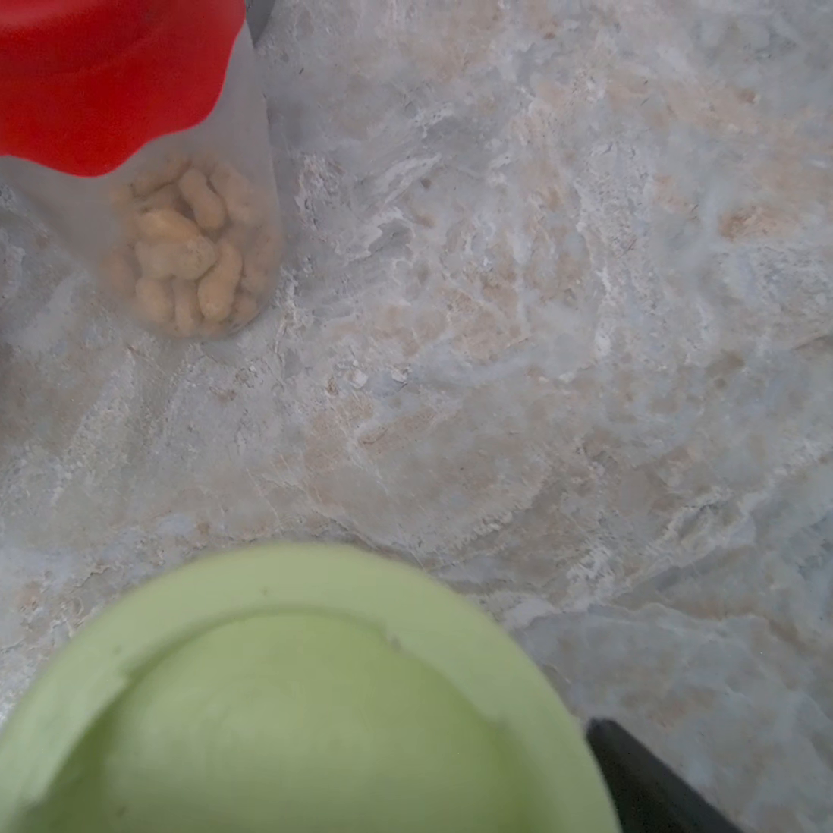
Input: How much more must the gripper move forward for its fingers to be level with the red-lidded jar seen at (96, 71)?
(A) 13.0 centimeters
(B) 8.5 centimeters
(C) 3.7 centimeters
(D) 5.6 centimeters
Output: D
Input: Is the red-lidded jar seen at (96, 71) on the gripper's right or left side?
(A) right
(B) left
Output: B
